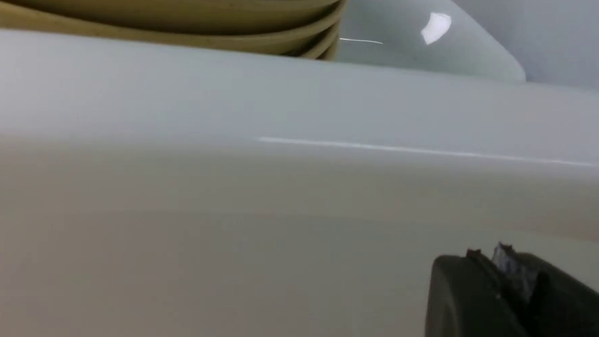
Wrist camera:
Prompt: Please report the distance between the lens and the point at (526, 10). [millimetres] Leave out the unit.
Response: 367

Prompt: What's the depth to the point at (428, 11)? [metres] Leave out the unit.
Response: 0.384

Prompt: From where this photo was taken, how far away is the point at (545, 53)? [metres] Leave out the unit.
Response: 0.350

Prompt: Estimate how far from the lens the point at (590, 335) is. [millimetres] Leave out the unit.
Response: 91

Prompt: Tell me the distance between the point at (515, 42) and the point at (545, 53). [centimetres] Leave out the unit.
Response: 2.6

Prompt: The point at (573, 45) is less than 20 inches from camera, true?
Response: Yes

